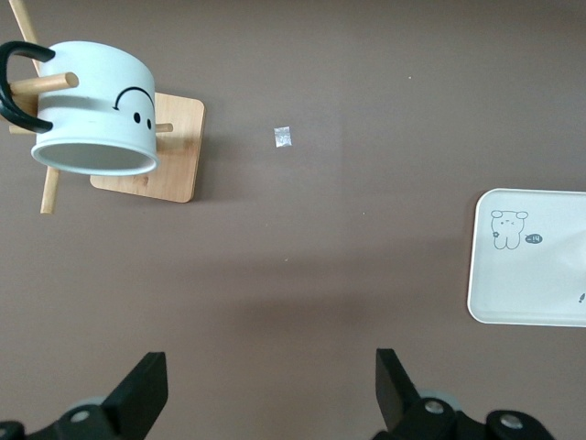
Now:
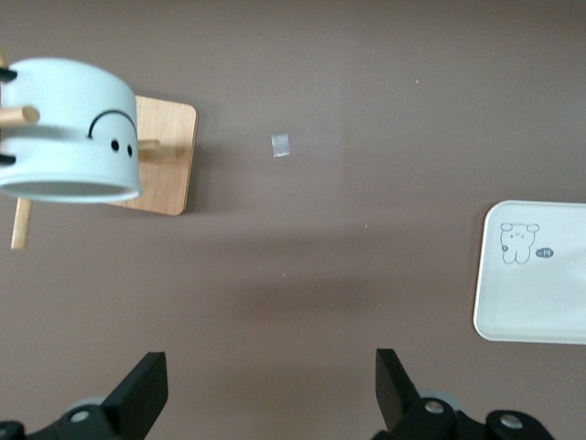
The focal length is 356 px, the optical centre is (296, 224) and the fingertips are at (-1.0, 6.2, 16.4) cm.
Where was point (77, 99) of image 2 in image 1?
[106, 76]
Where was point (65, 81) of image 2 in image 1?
[96, 60]
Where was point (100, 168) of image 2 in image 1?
[124, 135]
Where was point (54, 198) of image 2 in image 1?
[79, 170]
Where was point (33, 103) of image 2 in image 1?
[73, 71]
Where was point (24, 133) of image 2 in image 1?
[59, 103]
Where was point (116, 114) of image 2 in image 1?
[139, 91]
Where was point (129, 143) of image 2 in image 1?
[148, 117]
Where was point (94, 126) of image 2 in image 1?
[120, 100]
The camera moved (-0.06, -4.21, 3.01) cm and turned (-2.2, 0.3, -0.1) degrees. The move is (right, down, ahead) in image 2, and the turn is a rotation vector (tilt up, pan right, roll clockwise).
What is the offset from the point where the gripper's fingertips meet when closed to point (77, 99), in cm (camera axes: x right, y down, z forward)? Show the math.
Same point in image 1: (106, 76)
Lens distortion: small
Without the rotation = (106, 76) rotated by (2.2, -0.3, 0.1) degrees = (101, 59)
Disparity in y = 59 - 99 = -40 px
Pixels from centre = 59 - 224 = -165 px
Depth = (focal length * move down - pixels from centre * move ahead) / disparity = (356 * (-4.21) - (-165) * 3.01) / (-40) = (-1498.76 - (-496.65)) / (-40) = -1002.11 / (-40) = 25.1 cm
Right of the camera ~ -15.6 cm
Down from the camera ~ -8.9 cm
From the fingertips = (right, down, depth) - fingertips = (-15.6, -8.9, 25.1) - (-1.0, 6.2, 16.4) = (-14.6, -15.1, 8.7) cm
Between the fingers? no
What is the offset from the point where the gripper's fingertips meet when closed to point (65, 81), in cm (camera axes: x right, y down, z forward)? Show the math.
Same point in image 1: (96, 60)
Lens distortion: small
Without the rotation = (96, 60) rotated by (2.2, -0.3, 0.1) degrees = (90, 42)
Disparity in y = 42 - 81 = -39 px
Pixels from centre = 42 - 224 = -182 px
Depth = (focal length * move down - pixels from centre * move ahead) / disparity = (356 * (-4.21) - (-182) * 3.01) / (-39) = (-1498.76 - (-547.82)) / (-39) = -950.94 / (-39) = 24.4 cm
Right of the camera ~ -16.0 cm
Down from the camera ~ -9.9 cm
From the fingertips = (right, down, depth) - fingertips = (-16.0, -9.9, 24.4) - (-1.0, 6.2, 16.4) = (-15.0, -16.1, 8.0) cm
Between the fingers? no
